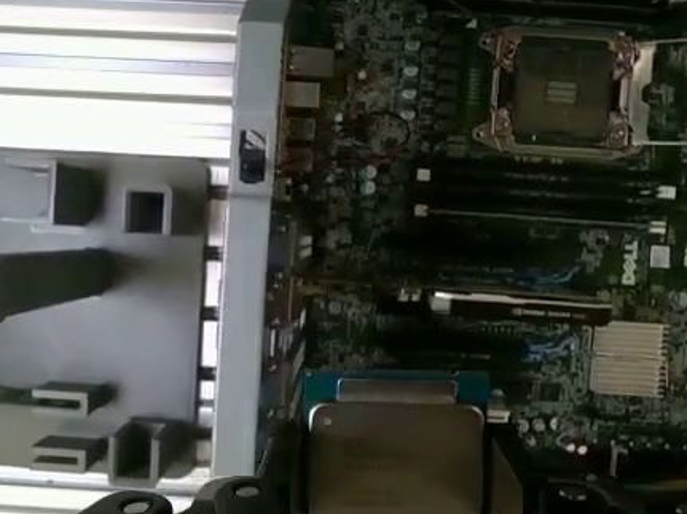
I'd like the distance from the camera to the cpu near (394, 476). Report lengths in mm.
Looks like 154 mm.
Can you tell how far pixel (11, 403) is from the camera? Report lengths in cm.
I'd estimate 39.0 cm.
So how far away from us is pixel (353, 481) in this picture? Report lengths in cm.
15.5 cm.
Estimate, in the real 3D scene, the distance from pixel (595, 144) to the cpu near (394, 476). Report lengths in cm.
Somewhere around 29.1 cm.
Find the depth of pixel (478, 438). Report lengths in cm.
15.4 cm, roughly.
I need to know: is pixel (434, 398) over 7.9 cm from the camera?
yes
